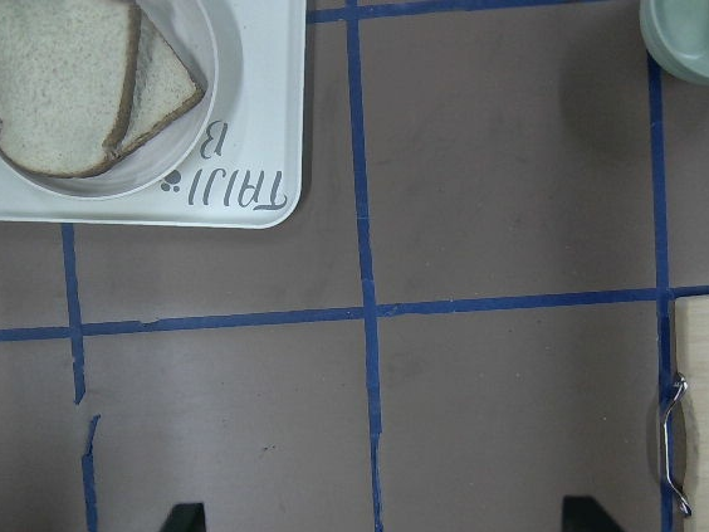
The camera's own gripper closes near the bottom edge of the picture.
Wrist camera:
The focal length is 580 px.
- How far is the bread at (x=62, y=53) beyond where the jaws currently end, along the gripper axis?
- Approximately 0.292 m.
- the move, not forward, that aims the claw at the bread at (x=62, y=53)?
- Left: 0.214 m, up: 0.209 m.
